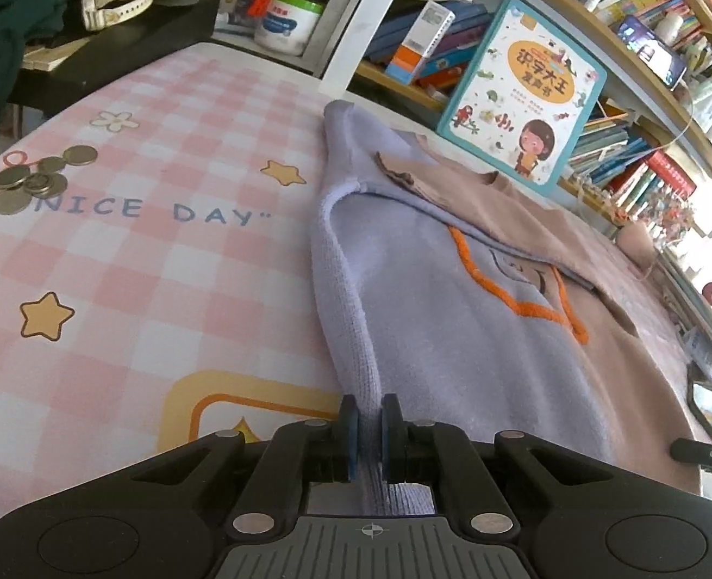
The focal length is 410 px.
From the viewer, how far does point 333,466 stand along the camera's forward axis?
89mm

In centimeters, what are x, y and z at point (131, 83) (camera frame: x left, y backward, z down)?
(20.9, -29.8, -19.1)

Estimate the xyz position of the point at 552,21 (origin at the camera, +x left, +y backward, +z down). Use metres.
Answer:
(-0.355, -0.568, -0.504)

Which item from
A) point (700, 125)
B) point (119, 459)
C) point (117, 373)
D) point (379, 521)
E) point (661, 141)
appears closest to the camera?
point (379, 521)

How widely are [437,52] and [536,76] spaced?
0.554 ft

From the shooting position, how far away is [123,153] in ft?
0.733

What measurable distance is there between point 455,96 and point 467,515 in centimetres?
62.3

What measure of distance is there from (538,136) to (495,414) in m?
0.579

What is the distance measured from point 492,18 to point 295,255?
0.600m

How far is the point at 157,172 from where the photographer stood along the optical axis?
8.89 inches

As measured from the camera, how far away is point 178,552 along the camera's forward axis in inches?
1.92

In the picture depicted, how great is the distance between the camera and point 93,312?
0.144 meters

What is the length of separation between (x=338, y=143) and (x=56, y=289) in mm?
258

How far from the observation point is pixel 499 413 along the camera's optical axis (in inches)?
7.20

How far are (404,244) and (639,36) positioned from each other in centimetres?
67.6

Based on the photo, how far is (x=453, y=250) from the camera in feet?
0.964

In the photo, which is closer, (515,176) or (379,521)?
(379,521)

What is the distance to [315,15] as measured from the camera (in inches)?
20.88

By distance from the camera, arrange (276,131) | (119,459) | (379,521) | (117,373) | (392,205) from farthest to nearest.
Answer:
(276,131), (392,205), (117,373), (119,459), (379,521)

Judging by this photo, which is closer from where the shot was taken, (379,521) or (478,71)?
(379,521)

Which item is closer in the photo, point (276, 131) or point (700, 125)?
point (276, 131)

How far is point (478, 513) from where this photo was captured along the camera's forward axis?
2.34 inches

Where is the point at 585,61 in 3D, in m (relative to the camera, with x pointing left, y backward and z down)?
(-0.394, -0.546, -0.407)
